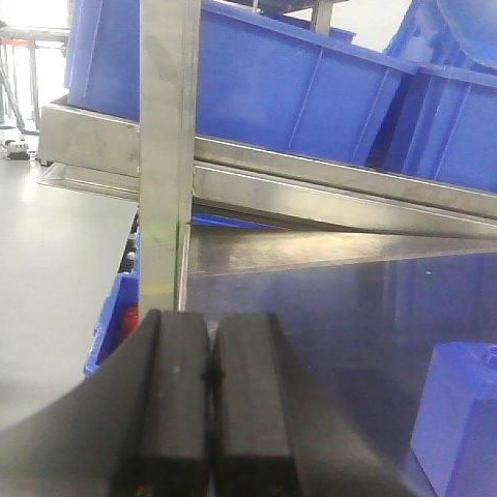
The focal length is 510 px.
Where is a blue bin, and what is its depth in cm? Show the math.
Location: (469, 126)
Endpoints: (462, 184), (484, 75)
Apparent size = sqrt((484 - 462)^2 + (184 - 75)^2) = 111 px
True size: about 14.4 cm
Distance = focal length * true size / apparent size = 510 * 14.4 / 111 = 66.2 cm
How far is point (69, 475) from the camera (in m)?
0.06
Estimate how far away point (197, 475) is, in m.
0.07
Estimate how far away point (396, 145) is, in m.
0.75
